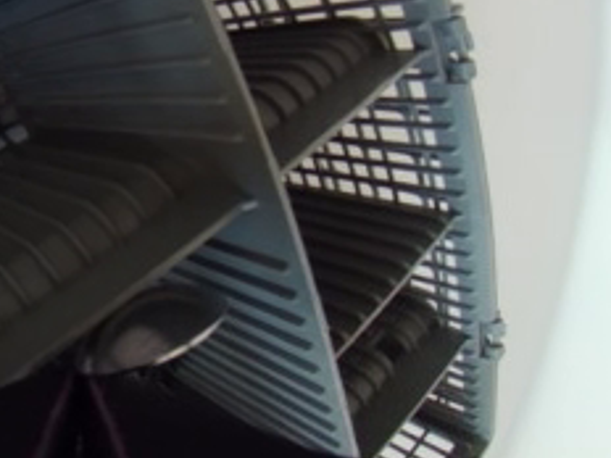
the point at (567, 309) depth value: 67 cm
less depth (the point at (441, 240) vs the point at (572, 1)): the point at (441, 240)
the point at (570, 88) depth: 59 cm
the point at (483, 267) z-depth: 18 cm
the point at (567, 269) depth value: 67 cm
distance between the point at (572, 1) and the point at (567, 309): 34 cm
